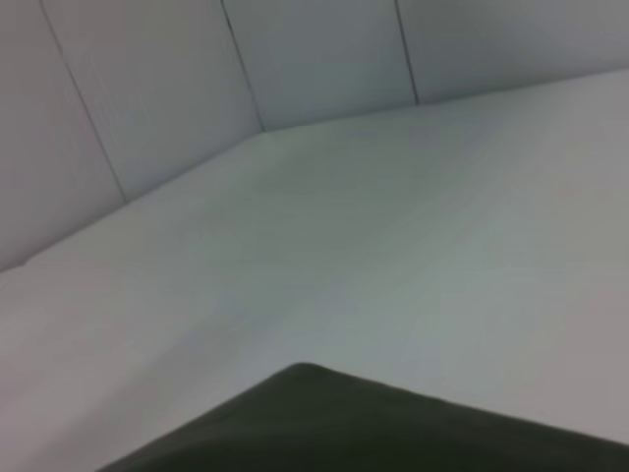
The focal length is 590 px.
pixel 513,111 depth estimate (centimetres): 85.4
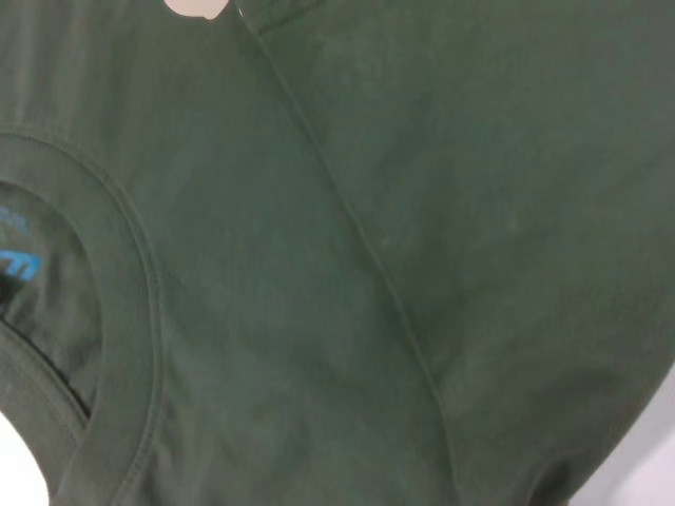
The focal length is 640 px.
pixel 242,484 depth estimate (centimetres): 22.3
